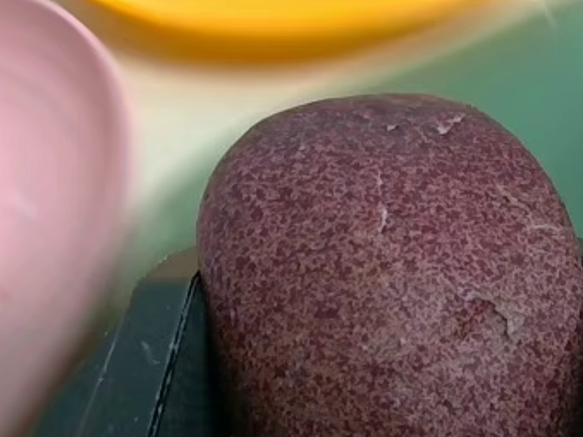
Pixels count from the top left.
Looking at the spot at pixel (370, 396) and the spot at pixel (73, 148), the camera sits closer to the spot at pixel (370, 396).
Relative to the camera, the spot at pixel (442, 126) sits at a depth of 88 mm.
Looking at the spot at pixel (61, 107) and the spot at pixel (276, 329), the camera sits closer to the spot at pixel (276, 329).
